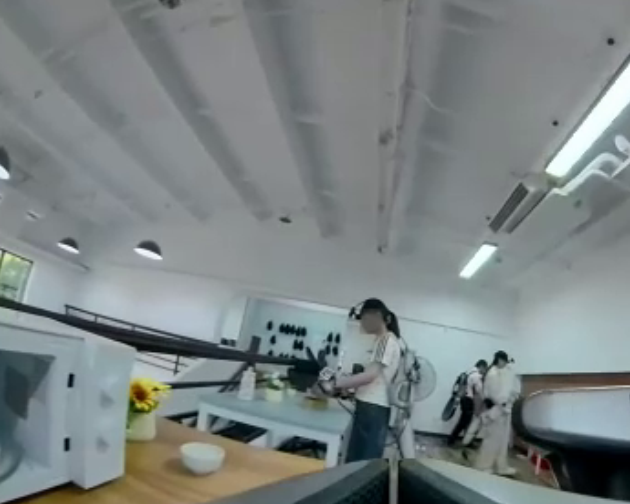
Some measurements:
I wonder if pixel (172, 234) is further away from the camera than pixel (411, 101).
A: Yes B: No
A
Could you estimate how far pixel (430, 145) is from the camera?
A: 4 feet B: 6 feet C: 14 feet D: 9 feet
D
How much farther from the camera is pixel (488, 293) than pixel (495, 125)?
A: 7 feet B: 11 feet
A
